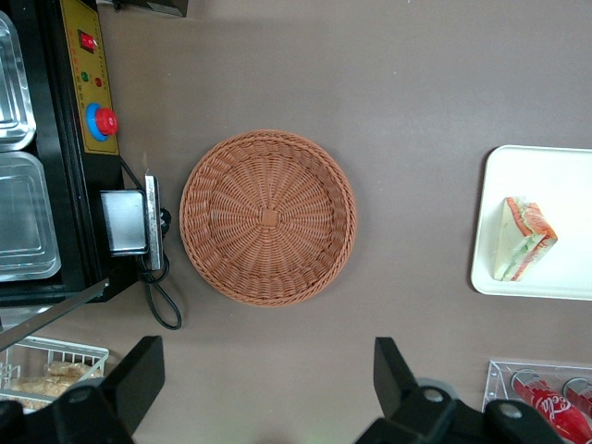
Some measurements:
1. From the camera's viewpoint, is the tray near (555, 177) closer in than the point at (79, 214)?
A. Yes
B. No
B.
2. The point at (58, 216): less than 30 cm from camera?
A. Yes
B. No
B.
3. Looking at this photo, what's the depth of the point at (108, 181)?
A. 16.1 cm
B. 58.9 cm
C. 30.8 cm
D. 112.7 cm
B.
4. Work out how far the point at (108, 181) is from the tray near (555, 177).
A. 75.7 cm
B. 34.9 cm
A.
